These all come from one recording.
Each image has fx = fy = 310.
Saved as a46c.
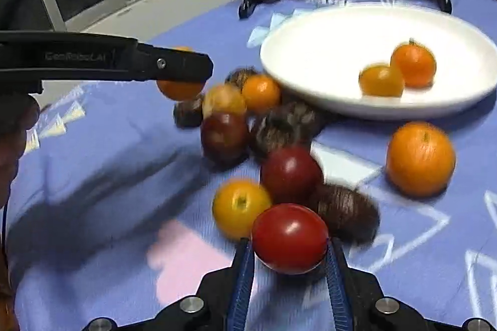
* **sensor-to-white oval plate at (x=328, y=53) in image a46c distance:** 33.6cm
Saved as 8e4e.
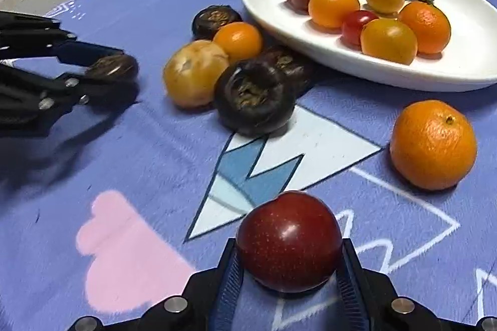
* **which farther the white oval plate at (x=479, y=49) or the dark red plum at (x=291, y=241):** the white oval plate
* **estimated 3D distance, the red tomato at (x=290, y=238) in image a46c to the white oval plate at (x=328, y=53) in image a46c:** 28.0cm
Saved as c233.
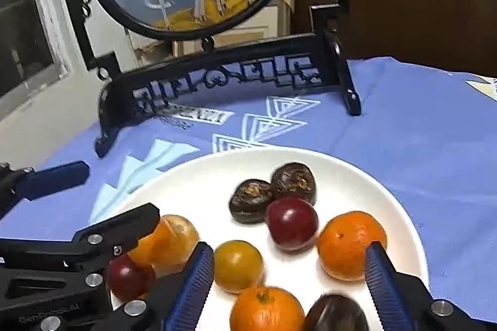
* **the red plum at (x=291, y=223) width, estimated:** 3.4cm
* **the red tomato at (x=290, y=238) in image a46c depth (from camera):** 11.0cm
